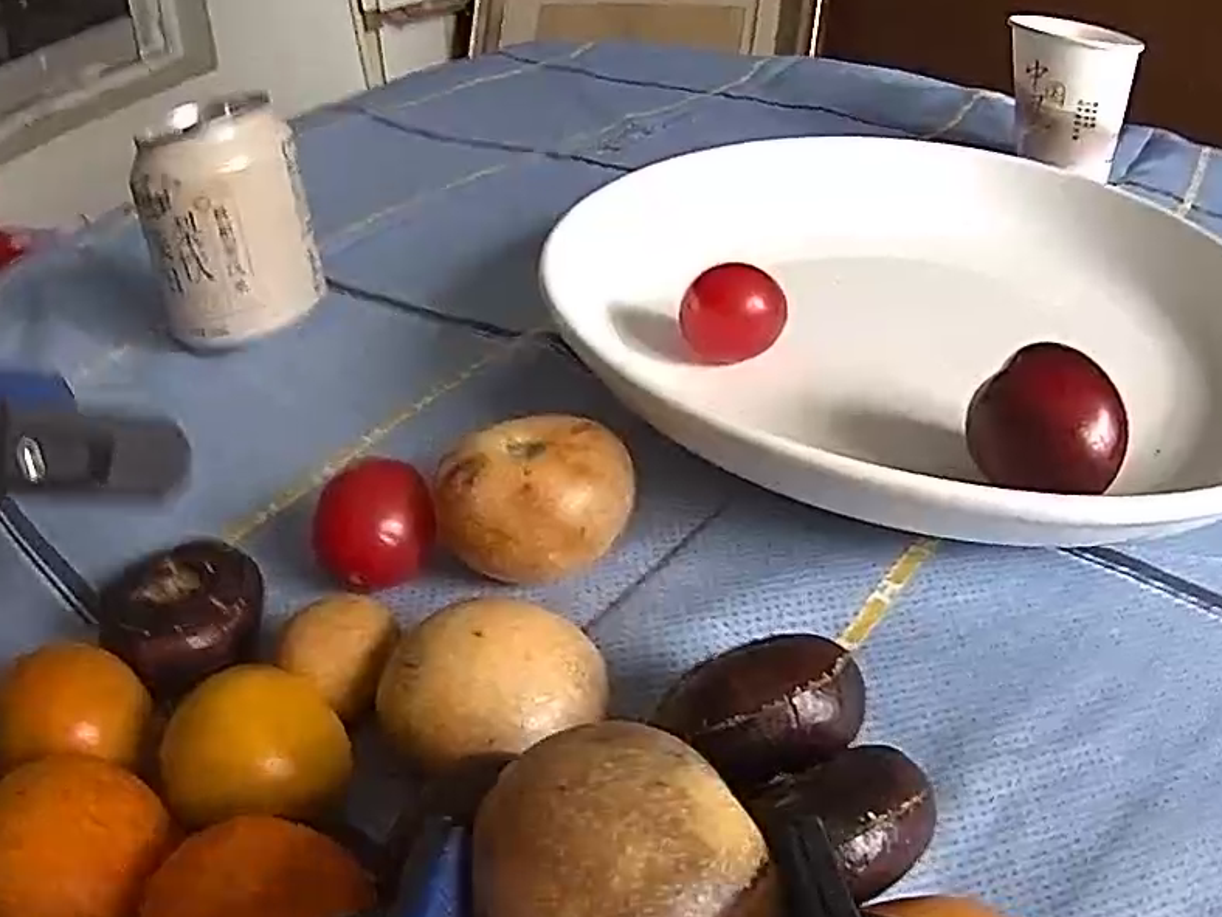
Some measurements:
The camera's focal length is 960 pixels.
How wide is the small red tomato at x=728, y=311, for grasping purposes?
The small red tomato at x=728, y=311: about 0.031 m.
Range to the small red tomato at x=728, y=311?
That's 0.266 m.
Of the paper cup and the large tan fruit at x=624, y=885, which lies nearer to the camera?
The large tan fruit.
